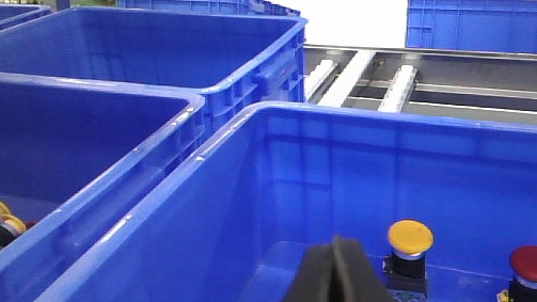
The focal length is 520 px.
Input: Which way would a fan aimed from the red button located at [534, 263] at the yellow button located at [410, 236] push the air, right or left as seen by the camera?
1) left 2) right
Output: 1
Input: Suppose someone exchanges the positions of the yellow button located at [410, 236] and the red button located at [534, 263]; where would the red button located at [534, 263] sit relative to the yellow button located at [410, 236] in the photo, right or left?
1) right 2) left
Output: 2
